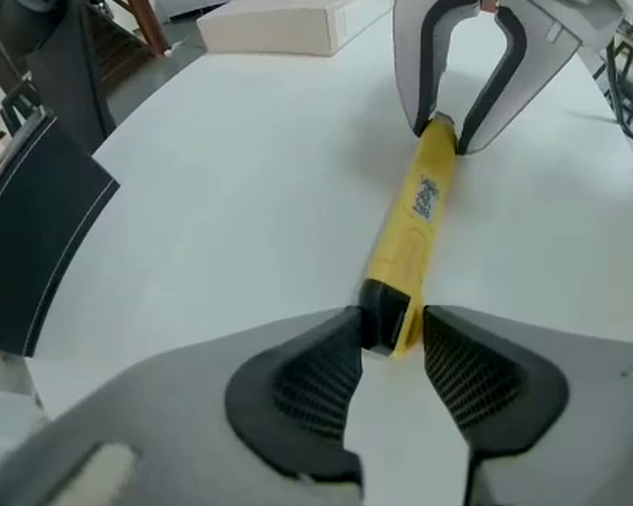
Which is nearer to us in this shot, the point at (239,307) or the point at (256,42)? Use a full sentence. Of the two, the point at (239,307) and the point at (256,42), the one nearest the camera is the point at (239,307).
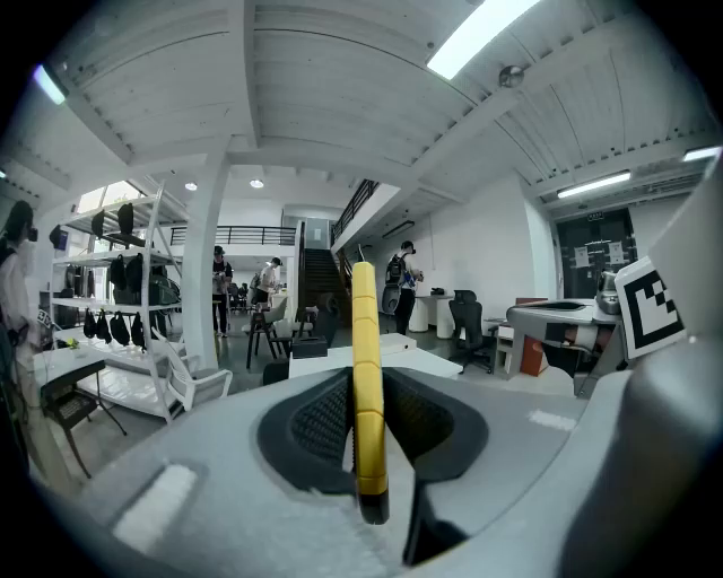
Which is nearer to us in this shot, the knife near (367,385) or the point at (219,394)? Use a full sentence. Of the two, the knife near (367,385) and the point at (219,394), the one nearest the camera is the knife near (367,385).
